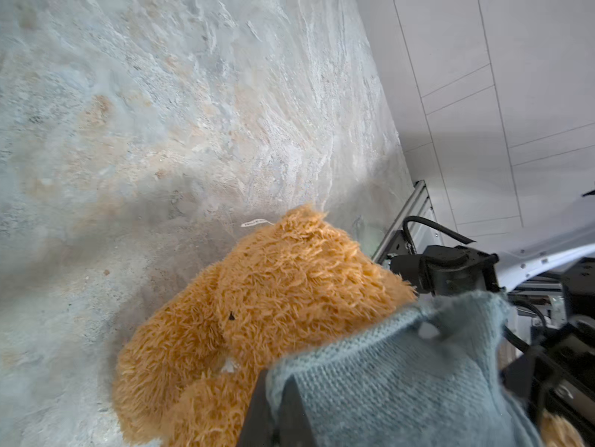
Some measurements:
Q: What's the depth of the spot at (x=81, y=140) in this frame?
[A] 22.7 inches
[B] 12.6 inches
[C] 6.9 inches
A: [C]
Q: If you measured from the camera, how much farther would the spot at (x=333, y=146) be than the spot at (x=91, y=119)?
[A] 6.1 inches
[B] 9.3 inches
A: [B]
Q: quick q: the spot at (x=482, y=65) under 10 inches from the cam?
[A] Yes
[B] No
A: [B]
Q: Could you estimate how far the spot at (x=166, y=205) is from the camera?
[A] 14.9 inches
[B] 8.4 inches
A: [B]
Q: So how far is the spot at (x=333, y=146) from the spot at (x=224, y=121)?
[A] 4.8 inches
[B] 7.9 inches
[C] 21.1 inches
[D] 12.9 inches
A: [B]
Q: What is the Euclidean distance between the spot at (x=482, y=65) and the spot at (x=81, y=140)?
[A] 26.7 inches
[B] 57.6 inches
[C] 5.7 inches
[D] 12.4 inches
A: [A]
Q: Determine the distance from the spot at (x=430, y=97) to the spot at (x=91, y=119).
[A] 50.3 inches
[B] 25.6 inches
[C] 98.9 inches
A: [B]
